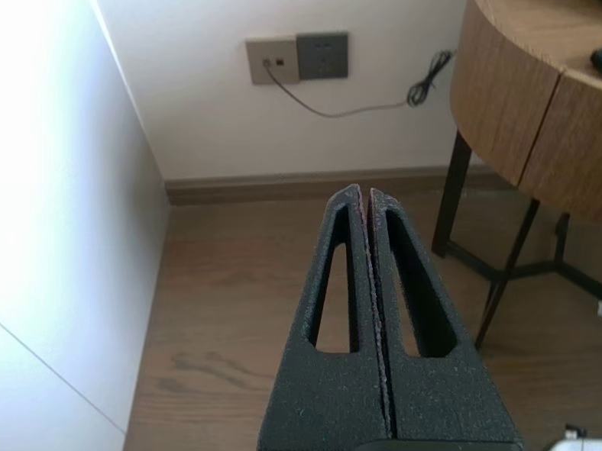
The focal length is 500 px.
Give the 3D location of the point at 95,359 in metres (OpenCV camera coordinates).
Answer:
(-0.330, 0.214, 0.807)

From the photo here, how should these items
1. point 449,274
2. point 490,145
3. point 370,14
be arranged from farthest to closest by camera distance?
point 449,274 > point 370,14 > point 490,145

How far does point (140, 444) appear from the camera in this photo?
90.6 centimetres

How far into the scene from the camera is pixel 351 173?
1.190m

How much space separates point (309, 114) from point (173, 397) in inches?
24.62

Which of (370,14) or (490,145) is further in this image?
(370,14)

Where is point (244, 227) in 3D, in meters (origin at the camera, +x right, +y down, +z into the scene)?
(-0.132, 0.005, 1.183)

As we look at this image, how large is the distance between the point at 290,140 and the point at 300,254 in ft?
0.841

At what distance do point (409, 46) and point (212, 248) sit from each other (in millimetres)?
612

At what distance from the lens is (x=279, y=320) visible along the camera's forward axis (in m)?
1.025

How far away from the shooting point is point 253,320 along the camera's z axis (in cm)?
103.2

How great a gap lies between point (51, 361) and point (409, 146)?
0.834m

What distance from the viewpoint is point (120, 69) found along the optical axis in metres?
0.930

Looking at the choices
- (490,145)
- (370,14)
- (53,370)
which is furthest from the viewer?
(370,14)

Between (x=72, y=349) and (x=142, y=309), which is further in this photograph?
(x=142, y=309)

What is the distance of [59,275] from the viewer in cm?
70.6

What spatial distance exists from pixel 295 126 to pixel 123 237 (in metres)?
0.418

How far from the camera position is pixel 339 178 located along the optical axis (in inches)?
46.70

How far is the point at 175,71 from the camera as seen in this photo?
935 millimetres

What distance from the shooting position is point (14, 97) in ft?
1.996

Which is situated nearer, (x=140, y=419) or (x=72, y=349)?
(x=72, y=349)

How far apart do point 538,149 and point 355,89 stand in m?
0.554

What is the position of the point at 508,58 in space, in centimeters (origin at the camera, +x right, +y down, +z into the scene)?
(19.8, -16.0, 45.8)
